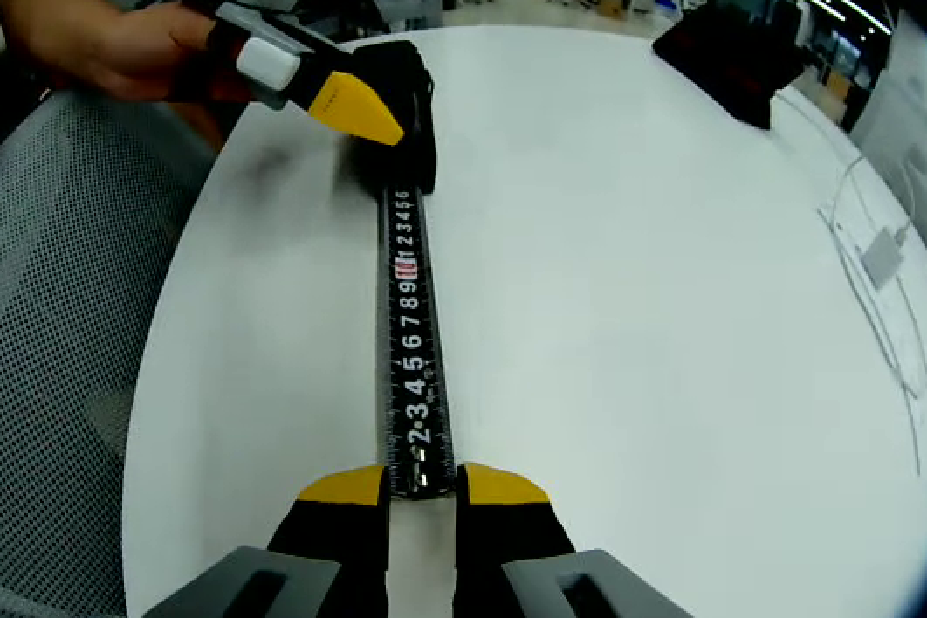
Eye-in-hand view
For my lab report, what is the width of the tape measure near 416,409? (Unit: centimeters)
2.2 cm
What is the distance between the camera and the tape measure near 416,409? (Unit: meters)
0.120 m
